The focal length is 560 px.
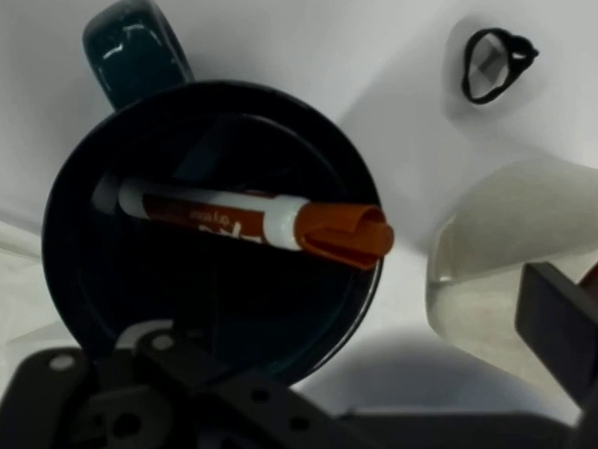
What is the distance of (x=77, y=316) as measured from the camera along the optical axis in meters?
0.172

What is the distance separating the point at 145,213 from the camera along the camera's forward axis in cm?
20.9

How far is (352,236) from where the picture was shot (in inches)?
6.34

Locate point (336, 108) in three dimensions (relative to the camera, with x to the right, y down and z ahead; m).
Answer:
(0.017, -0.053, 0.256)

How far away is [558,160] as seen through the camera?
272 mm

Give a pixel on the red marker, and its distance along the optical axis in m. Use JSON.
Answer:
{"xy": [232, 218], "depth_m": 0.183}

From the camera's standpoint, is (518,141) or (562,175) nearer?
(562,175)

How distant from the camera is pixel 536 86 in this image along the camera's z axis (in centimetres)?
26.7

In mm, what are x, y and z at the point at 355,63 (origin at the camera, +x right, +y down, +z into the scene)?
(25, -72, 251)

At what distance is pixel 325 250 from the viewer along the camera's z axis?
167 mm

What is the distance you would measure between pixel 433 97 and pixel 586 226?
0.313ft

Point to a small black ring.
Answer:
(497, 66)

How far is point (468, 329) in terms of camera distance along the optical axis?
0.204 m

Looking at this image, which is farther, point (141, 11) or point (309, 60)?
point (309, 60)

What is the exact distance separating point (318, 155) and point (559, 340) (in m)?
0.082

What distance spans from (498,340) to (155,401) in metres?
0.132

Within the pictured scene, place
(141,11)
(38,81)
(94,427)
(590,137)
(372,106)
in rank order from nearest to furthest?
(94,427), (141,11), (38,81), (372,106), (590,137)

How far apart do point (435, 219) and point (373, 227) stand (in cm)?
12.7

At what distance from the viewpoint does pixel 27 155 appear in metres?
0.241

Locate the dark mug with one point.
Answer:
[245,297]
